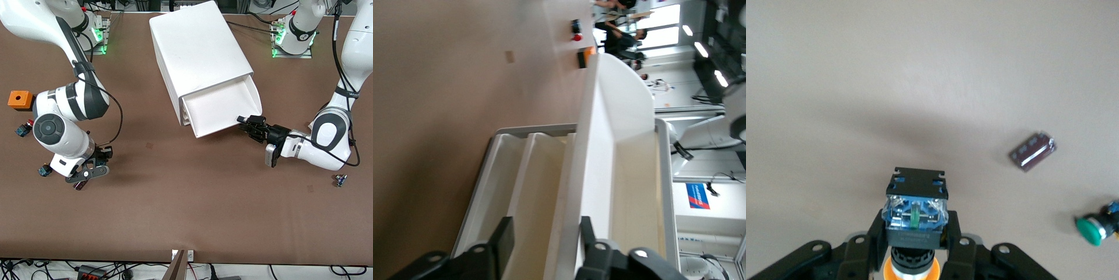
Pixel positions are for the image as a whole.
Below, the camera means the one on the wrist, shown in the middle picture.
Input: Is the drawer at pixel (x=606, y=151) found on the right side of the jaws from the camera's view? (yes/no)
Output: Yes.
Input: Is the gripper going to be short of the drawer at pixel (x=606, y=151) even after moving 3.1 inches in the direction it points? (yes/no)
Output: Yes.
